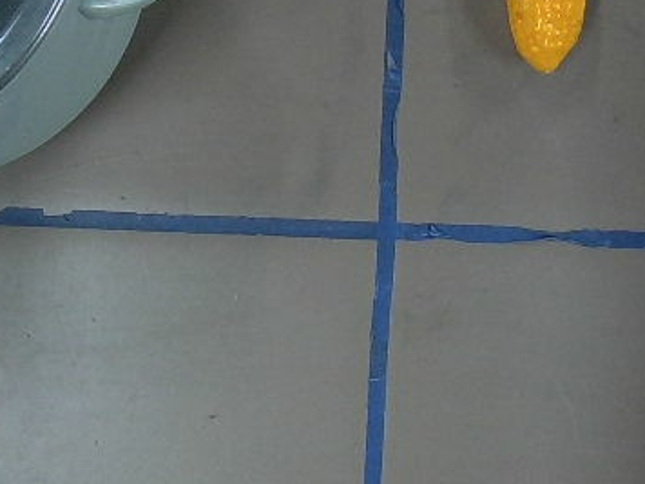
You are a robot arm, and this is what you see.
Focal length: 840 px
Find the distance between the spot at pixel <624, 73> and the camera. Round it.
Around 46 cm.
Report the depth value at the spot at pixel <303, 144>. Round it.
Around 46 cm.
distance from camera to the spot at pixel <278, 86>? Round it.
Around 45 cm.
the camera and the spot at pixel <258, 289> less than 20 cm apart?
Nope.
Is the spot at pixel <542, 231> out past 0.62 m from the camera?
Nope.
